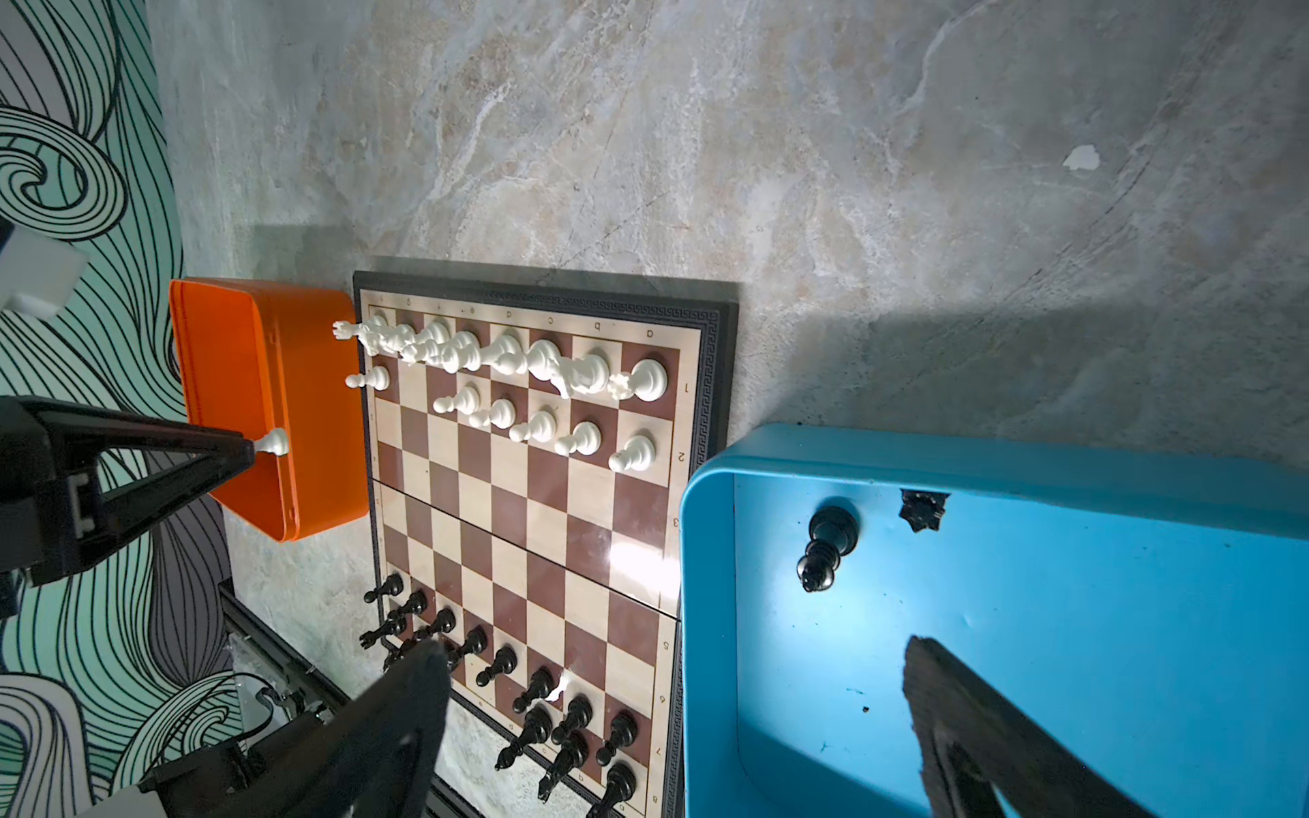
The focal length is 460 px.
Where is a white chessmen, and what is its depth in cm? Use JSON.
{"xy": [583, 441], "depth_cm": 23.4}
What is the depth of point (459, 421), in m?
0.293
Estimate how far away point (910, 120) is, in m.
0.165
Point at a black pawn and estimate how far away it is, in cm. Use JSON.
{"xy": [534, 734], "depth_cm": 28.4}
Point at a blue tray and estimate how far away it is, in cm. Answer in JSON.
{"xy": [1106, 577], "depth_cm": 15.4}
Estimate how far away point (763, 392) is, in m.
0.206
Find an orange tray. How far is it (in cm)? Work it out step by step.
Pixel: (288, 399)
Endpoints: (259, 281), (282, 541)
Size in pixels = √((282 - 259)² + (541 - 281)²) = 261 px
True size ≈ 19.1 cm
Distance from the camera = focal length · true size / size in pixels = 460 · 19.1 / 261 = 33.7 cm
